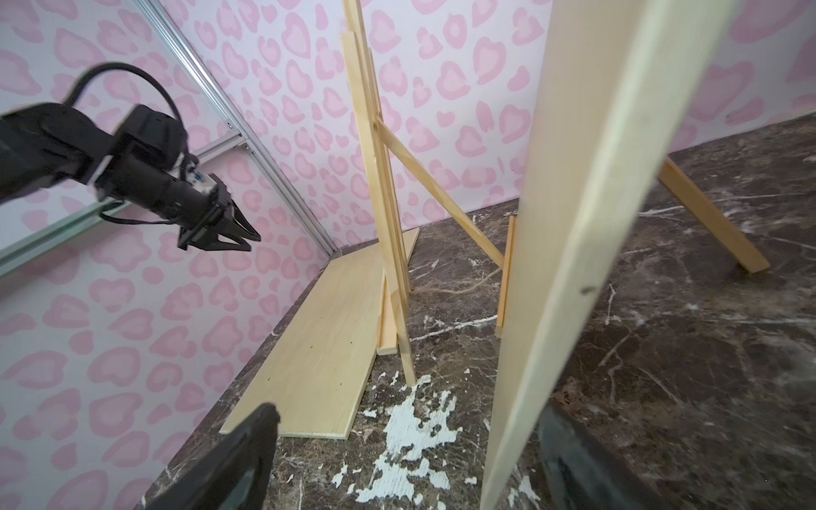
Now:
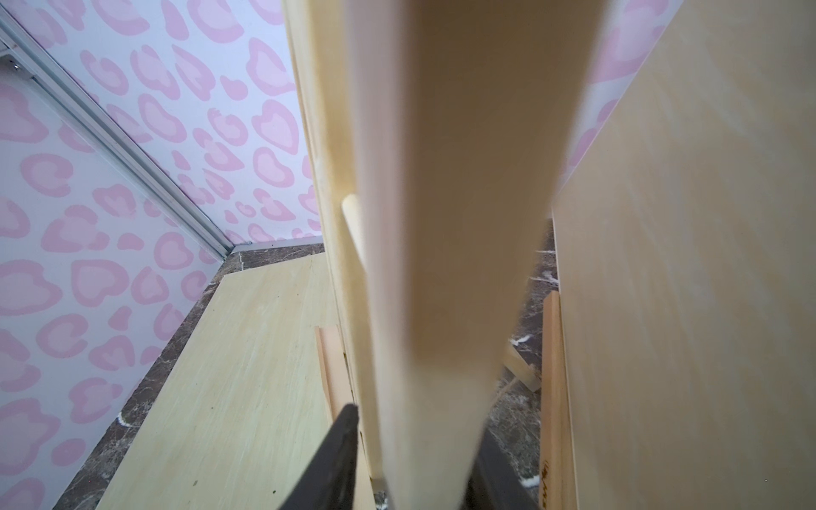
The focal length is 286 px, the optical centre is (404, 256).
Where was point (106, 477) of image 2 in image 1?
[265, 356]
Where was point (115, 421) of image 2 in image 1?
[269, 335]
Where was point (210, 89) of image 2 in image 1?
[330, 144]
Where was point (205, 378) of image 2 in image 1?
[318, 307]
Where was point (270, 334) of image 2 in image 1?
[355, 281]
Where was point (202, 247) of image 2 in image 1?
[318, 249]
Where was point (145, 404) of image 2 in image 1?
[285, 325]
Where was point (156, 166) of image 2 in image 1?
[298, 196]
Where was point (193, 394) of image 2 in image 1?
[311, 314]
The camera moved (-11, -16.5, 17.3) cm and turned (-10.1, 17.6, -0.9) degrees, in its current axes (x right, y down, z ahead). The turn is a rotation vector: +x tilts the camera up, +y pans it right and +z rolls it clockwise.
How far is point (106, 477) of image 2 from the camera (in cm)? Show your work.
Same point in image 1: (265, 356)
Lens distortion: small, but non-square pixels can throw off triangulation
Estimated depth ≈ 35.9 cm
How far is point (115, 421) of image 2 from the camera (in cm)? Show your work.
Same point in image 1: (269, 335)
Lens distortion: small, but non-square pixels can throw off triangulation
Estimated depth ≈ 41.2 cm
